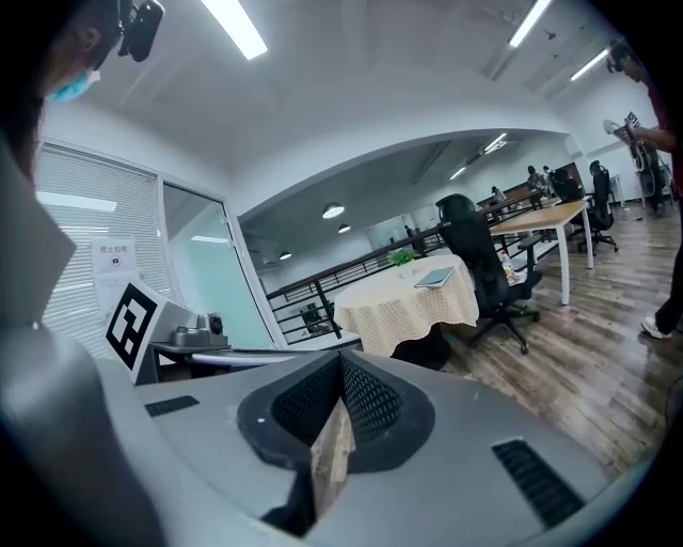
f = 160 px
Query: So how far away from us is the notebook @ (435, 277) in this picture (m)? A rough figure will do.
Result: ~0.8 metres
Query: In terms of depth, which comes first from the camera: point (231, 294) or point (461, 211)?
Result: point (461, 211)
Query: Which would the camera see as farther away: point (251, 187) or point (384, 130)?
Result: point (251, 187)
Query: Point (466, 329) is less than 3 metres from camera, true? (Y/N)
Result: Y
Query: How far does the camera sit from point (453, 331) (m)? A rough figure will do.
Result: ~1.3 metres
Query: Estimate, in the real 3D scene, the distance from point (231, 294) to the notebook @ (435, 277). (Unit: m) A rough figure will do.
Result: ~2.0 metres
Query: Next, the distance between point (461, 211) and point (466, 329). (Unit: m) A rough figure will do.
Result: ~1.1 metres
Query: Point (312, 420): more than 0.04 metres from the lens or not? (Y/N)
Result: Y
